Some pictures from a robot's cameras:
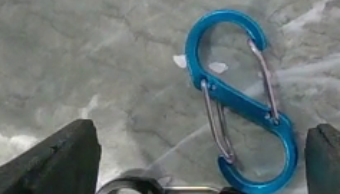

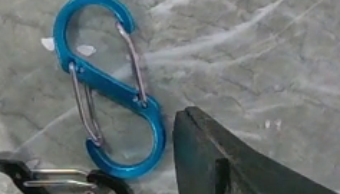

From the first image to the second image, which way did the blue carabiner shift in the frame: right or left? left
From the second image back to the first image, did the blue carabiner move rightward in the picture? yes
